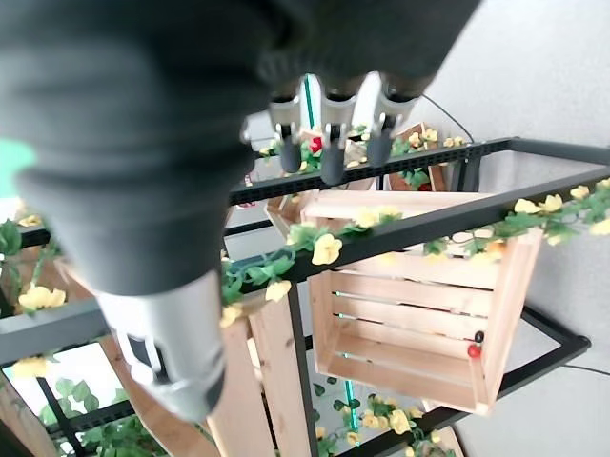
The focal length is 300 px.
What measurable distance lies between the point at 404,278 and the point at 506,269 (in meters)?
0.22

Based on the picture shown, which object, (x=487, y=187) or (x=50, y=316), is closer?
(x=50, y=316)

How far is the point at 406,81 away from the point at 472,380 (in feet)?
2.76

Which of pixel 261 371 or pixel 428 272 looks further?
pixel 428 272

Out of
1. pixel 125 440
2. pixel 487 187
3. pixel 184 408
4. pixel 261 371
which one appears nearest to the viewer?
pixel 184 408

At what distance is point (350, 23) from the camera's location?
66mm

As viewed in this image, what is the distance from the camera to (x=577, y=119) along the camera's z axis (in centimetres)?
74.7

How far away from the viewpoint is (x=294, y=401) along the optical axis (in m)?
0.44

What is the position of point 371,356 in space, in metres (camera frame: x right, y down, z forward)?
(0.227, 0.313, 0.833)

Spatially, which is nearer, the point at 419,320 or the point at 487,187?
the point at 419,320

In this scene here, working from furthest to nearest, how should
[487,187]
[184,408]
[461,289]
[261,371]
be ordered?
[487,187], [461,289], [261,371], [184,408]

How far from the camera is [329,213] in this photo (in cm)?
59.9

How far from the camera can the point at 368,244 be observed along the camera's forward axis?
38.5cm

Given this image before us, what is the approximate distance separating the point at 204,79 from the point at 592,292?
115.1cm

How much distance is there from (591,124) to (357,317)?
0.75 m

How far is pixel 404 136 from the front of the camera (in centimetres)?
123.8

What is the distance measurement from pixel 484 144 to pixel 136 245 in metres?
1.06

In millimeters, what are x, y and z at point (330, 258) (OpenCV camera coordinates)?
(47, 17, 345)

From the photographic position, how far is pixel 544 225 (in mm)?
469

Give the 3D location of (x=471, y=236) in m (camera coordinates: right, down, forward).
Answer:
(0.281, -0.011, 0.465)

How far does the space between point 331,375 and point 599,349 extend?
2.502ft

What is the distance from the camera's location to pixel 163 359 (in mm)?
79

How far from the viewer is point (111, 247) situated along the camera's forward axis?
63 millimetres
